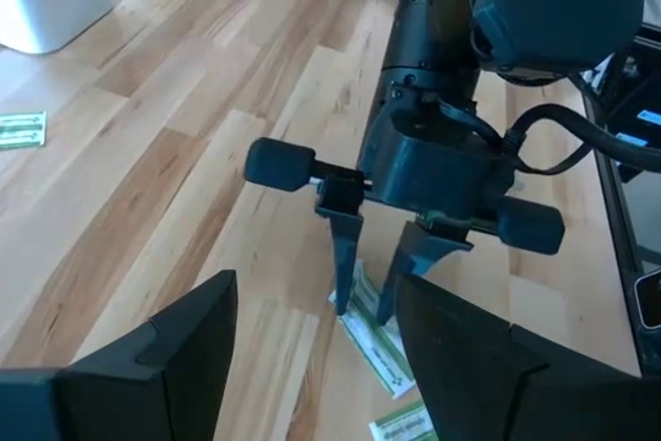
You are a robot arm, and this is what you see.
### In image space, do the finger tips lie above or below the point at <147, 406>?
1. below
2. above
2.

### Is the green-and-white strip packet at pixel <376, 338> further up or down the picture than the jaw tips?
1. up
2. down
2.

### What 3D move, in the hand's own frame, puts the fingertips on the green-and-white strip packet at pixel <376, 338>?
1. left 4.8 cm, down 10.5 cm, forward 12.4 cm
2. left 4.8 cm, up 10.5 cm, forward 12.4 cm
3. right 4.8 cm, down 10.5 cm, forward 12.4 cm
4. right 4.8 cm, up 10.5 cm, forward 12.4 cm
3.

